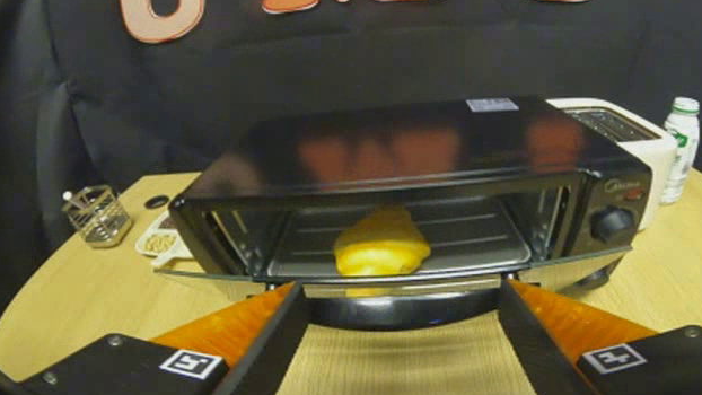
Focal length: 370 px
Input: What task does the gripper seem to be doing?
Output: Opening or closing the oven door
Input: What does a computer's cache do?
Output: It keeps frequently used data close at hand so it can be reached faster.
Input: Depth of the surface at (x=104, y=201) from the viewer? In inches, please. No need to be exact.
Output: 23 inches
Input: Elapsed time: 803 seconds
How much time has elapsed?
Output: 803 seconds
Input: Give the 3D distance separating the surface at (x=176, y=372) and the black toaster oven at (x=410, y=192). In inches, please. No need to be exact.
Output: 7 inches
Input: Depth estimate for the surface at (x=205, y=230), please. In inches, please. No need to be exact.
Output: 11 inches
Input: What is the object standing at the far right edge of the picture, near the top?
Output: A white bottle
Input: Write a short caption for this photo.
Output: Gripper facing an open toaster oven
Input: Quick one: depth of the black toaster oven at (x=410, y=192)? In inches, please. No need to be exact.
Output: 9 inches
